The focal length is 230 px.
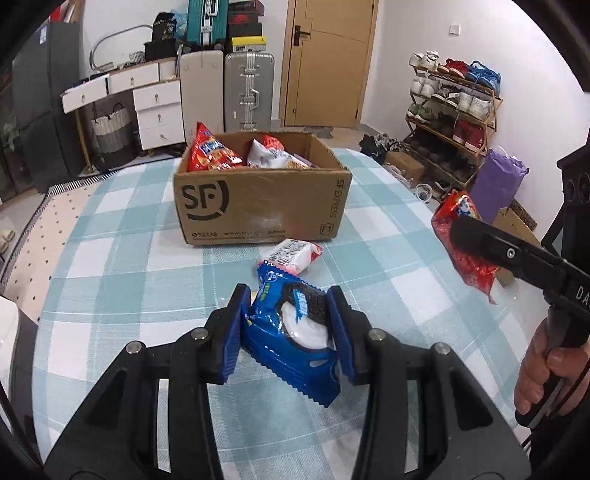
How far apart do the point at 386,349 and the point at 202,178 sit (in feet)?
0.790

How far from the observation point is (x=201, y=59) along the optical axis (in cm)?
114.4

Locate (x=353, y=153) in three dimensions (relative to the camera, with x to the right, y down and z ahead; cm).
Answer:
(19.2, -23.9, 62.4)

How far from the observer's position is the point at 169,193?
1.314 ft

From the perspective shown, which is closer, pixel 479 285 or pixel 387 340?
pixel 387 340

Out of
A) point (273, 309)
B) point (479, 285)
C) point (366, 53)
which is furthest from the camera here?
point (366, 53)

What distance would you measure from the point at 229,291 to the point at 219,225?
86 millimetres

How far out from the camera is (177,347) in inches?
2.63

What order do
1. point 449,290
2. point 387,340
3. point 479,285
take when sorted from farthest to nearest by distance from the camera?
point 449,290
point 479,285
point 387,340

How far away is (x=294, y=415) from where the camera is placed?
6.24 inches

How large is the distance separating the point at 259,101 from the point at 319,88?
0.898m

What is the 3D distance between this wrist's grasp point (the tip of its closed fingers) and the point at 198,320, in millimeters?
151

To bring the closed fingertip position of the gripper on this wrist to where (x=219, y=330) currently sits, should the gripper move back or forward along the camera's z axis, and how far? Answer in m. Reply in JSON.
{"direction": "back", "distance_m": 0.051}

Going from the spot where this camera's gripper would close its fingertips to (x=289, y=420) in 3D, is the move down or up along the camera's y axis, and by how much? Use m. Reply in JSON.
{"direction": "down", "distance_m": 0.134}

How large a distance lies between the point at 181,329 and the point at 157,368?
179 mm

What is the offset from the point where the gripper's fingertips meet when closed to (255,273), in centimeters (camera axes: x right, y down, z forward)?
(-4.2, 1.5, 15.4)

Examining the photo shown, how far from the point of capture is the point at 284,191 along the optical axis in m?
0.270

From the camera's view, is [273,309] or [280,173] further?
[280,173]

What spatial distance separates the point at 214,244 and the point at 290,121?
7.249 ft

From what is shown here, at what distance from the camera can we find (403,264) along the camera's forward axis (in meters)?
0.311

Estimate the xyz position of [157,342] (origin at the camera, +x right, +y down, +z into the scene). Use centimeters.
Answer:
(-14.3, 11.8, 19.8)

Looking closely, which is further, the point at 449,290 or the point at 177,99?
the point at 177,99

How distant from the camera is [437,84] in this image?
113.0 cm

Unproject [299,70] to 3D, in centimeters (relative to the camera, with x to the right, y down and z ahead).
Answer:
(10.9, -159.8, 180.9)

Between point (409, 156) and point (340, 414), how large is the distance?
1789 mm

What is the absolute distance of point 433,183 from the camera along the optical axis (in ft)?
4.767

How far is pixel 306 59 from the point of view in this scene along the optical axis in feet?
5.700
